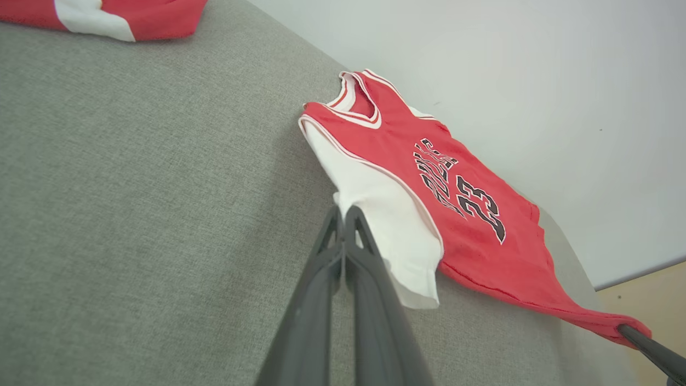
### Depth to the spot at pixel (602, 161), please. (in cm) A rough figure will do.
About 69 cm from the camera.

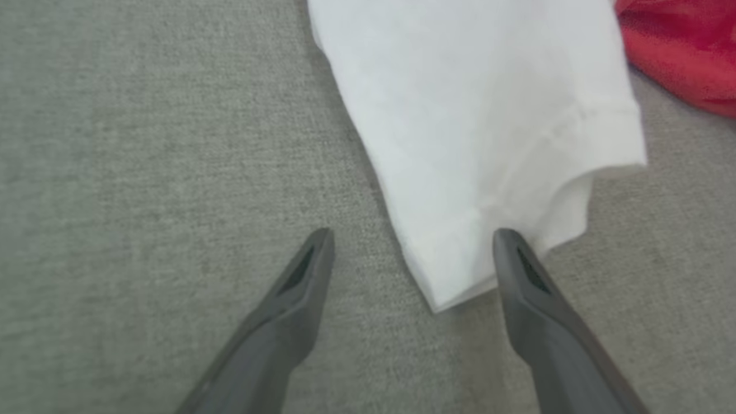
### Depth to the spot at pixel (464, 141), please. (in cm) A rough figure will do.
About 10 cm from the camera.

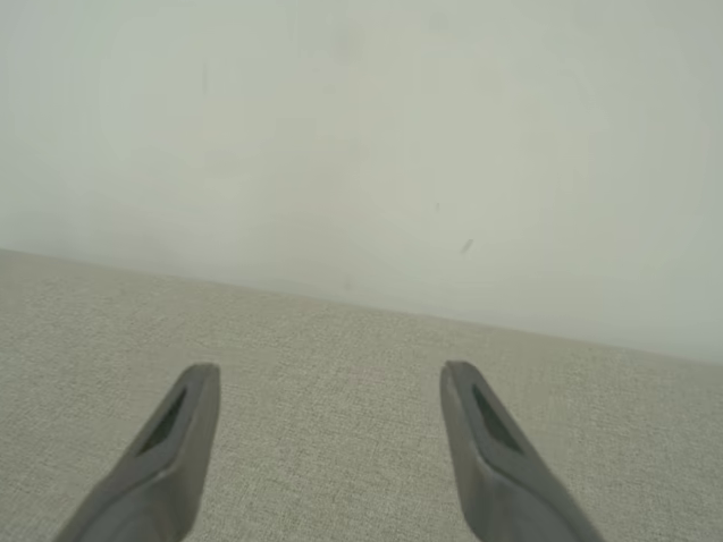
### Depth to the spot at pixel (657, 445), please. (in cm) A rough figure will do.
About 29 cm from the camera.

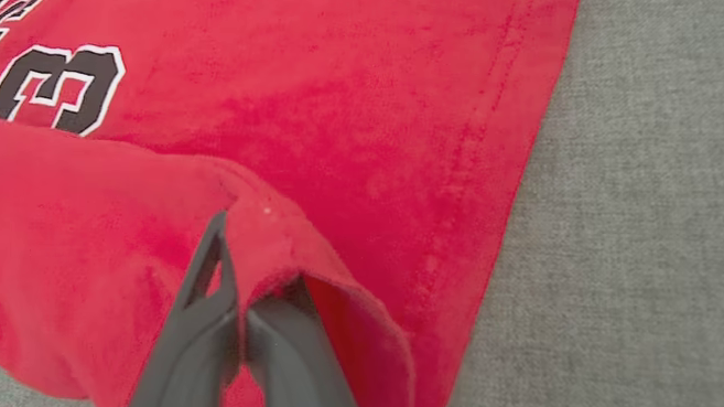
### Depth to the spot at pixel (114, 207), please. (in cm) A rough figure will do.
About 15 cm from the camera.

